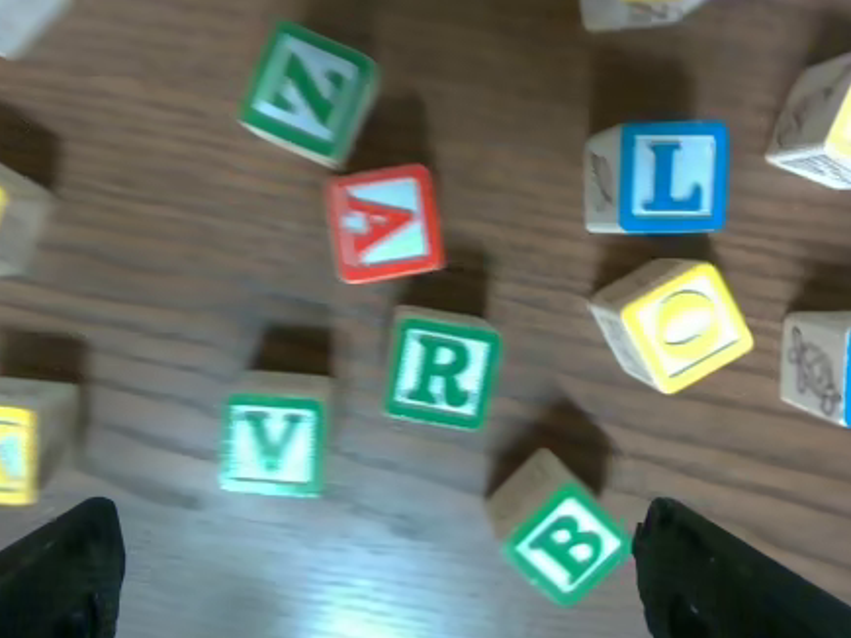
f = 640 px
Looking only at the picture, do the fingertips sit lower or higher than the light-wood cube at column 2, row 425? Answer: Lower
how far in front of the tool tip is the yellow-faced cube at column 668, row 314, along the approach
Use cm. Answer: Roughly 9.1 centimeters
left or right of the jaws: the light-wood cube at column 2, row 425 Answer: Left
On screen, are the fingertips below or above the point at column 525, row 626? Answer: Above
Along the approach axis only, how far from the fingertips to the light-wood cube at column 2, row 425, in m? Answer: Roughly 0.080 meters
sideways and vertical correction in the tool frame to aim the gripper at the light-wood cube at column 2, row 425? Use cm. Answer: Left 10.8 centimeters, down 3.9 centimeters
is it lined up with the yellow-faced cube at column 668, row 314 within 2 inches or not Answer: No
